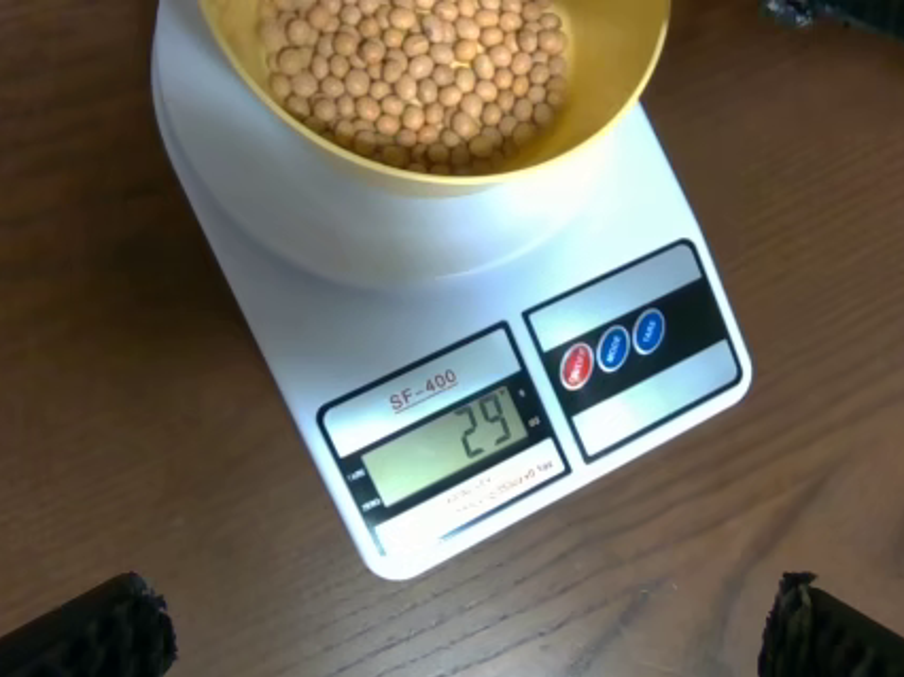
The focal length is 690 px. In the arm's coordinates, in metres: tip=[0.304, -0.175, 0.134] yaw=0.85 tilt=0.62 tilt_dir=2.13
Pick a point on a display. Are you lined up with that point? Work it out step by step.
Display: pixel (476, 427)
Spot straight below the gripper: (393, 539)
Offset right in the picture ≈ 0.026 m
Offset up in the picture ≈ 0.036 m
Picture right, in the arm's axes = (cos(yaw), sin(yaw)) = (cos(0.85), sin(0.85)) = (0.660, 0.751)
Picture up, in the arm's axes = (-sin(yaw), cos(yaw)) = (-0.751, 0.660)
Move = offset right * picture right + offset up * picture up = 0.026 * (0.660, 0.751) + 0.036 * (-0.751, 0.660) = (-0.010, 0.043) m
New position = tip + move = (0.304, -0.175) + (-0.010, 0.043) = (0.294, -0.132) m
Length of the move = sqrt((-0.010)^2 + 0.043^2) = 0.044 m
Lined up (within 0.02 m)? 0.044 >= 0.02, so no
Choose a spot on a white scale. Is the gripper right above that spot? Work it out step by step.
White scale: pixel (495, 327)
Spot straight below the gripper: (393, 539)
Offset right in the picture ≈ 0.031 m
Offset up in the picture ≈ 0.068 m
Picture right, in the arm's axes = (cos(yaw), sin(yaw)) = (cos(0.85), sin(0.85)) = (0.660, 0.751)
Picture up, in the arm's axes = (-sin(yaw), cos(yaw)) = (-0.751, 0.660)
Move = offset right * picture right + offset up * picture up = 0.031 * (0.660, 0.751) + 0.068 * (-0.751, 0.660) = (-0.031, 0.068) m
New position = tip + move = (0.304, -0.175) + (-0.031, 0.068) = (0.273, -0.107) m
Length of the move = sqrt((-0.031)^2 + 0.068^2) = 0.075 m
Lined up (within 0.02 m)? 0.075 >= 0.02, so no
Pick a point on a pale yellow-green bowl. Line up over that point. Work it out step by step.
Pale yellow-green bowl: pixel (599, 32)
Spot straight below the gripper: (393, 539)
Offset right in the picture ≈ 0.052 m
Offset up in the picture ≈ 0.150 m
Picture right, in the arm's axes = (cos(yaw), sin(yaw)) = (cos(0.85), sin(0.85)) = (0.660, 0.751)
Picture up, in the arm's axes = (-sin(yaw), cos(yaw)) = (-0.751, 0.660)
Move = offset right * picture right + offset up * picture up = 0.052 * (0.660, 0.751) + 0.150 * (-0.751, 0.660) = (-0.078, 0.138) m
New position = tip + move = (0.304, -0.175) + (-0.078, 0.138) = (0.226, -0.037) m
Length of the move = sqrt((-0.078)^2 + 0.138^2) = 0.159 m
Lined up to begin with (within 0.02 m)? 0.159 >= 0.02, so no
